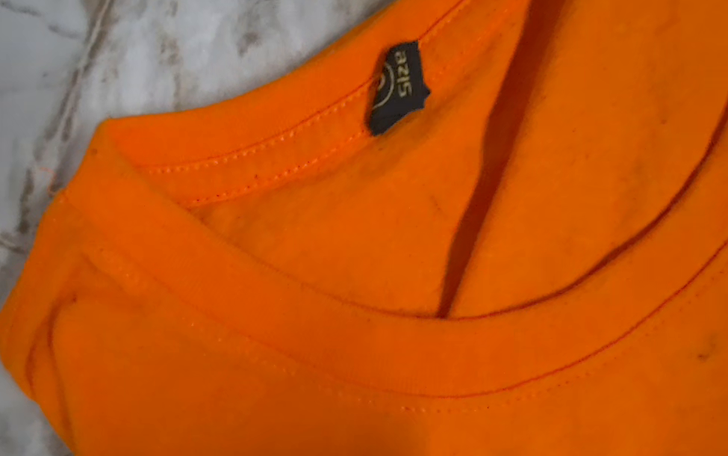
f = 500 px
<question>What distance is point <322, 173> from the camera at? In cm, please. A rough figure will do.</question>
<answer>13 cm</answer>
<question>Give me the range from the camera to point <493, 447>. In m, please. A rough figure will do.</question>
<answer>0.13 m</answer>
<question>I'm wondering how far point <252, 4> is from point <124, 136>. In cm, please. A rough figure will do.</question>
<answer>5 cm</answer>
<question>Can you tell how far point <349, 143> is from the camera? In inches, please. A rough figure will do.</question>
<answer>5 in</answer>
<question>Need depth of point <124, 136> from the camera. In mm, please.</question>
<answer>119 mm</answer>
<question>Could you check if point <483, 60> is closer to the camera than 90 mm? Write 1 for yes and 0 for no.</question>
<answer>0</answer>
